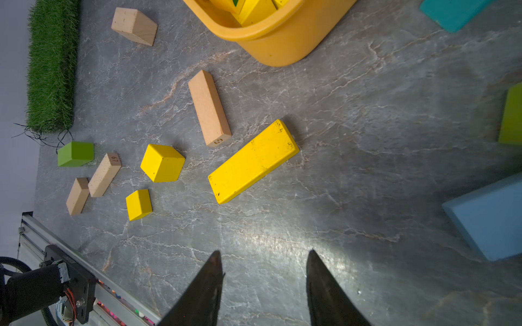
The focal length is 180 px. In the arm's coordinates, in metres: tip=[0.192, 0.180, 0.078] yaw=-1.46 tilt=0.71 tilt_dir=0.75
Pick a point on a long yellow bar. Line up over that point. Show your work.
Long yellow bar: pixel (253, 162)
Going straight down, the gripper lands at: (299, 230)
Gap right in the picture ≈ -0.036 m
Gap up in the picture ≈ 0.053 m
Picture right, in the arm's axes = (cos(yaw), sin(yaw)) = (cos(-1.46), sin(-1.46)) = (0.111, -0.994)
Picture up, in the arm's axes = (-sin(yaw), cos(yaw)) = (0.994, 0.111)
Move = gap right × picture right + gap up × picture up = -0.036 × (0.111, -0.994) + 0.053 × (0.994, 0.111) = (0.049, 0.042) m
Target = tip + move = (0.192, 0.180) + (0.049, 0.042) = (0.241, 0.222) m
Distance to move = √(0.049² + 0.042²) = 0.065 m
Lined up before moving (within 0.02 m)? 0.065 ≥ 0.02, so no
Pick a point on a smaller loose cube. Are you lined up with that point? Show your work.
Smaller loose cube: pixel (137, 204)
Going straight down, the gripper lands at: (299, 230)
Gap right in the picture ≈ -0.207 m
Gap up in the picture ≈ 0.006 m
Picture right, in the arm's axes = (cos(yaw), sin(yaw)) = (cos(-1.46), sin(-1.46)) = (0.111, -0.994)
Picture up, in the arm's axes = (-sin(yaw), cos(yaw)) = (0.994, 0.111)
Move = gap right × picture right + gap up × picture up = -0.207 × (0.111, -0.994) + 0.006 × (0.994, 0.111) = (-0.017, 0.206) m
Target = tip + move = (0.192, 0.180) + (-0.017, 0.206) = (0.175, 0.386) m
Distance to move = √((-0.017)² + 0.206²) = 0.207 m
Lined up (within 0.02 m)? 0.207 ≥ 0.02, so no
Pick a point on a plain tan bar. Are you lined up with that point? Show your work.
Plain tan bar: pixel (208, 109)
Going straight down, the gripper lands at: (299, 230)
Gap right in the picture ≈ -0.089 m
Gap up in the picture ≈ 0.104 m
Picture right, in the arm's axes = (cos(yaw), sin(yaw)) = (cos(-1.46), sin(-1.46)) = (0.111, -0.994)
Picture up, in the arm's axes = (-sin(yaw), cos(yaw)) = (0.994, 0.111)
Move = gap right × picture right + gap up × picture up = -0.089 × (0.111, -0.994) + 0.104 × (0.994, 0.111) = (0.093, 0.100) m
Target = tip + move = (0.192, 0.180) + (0.093, 0.100) = (0.285, 0.280) m
Distance to move = √(0.093² + 0.100²) = 0.137 m
Lined up (within 0.02 m)? 0.137 ≥ 0.02, so no
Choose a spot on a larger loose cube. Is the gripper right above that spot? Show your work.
Larger loose cube: pixel (162, 163)
Going straight down, the gripper lands at: (299, 230)
Gap right in the picture ≈ -0.141 m
Gap up in the picture ≈ 0.053 m
Picture right, in the arm's axes = (cos(yaw), sin(yaw)) = (cos(-1.46), sin(-1.46)) = (0.111, -0.994)
Picture up, in the arm's axes = (-sin(yaw), cos(yaw)) = (0.994, 0.111)
Move = gap right × picture right + gap up × picture up = -0.141 × (0.111, -0.994) + 0.053 × (0.994, 0.111) = (0.037, 0.146) m
Target = tip + move = (0.192, 0.180) + (0.037, 0.146) = (0.229, 0.326) m
Distance to move = √(0.037² + 0.146²) = 0.151 m
Lined up (within 0.02 m)? 0.151 ≥ 0.02, so no
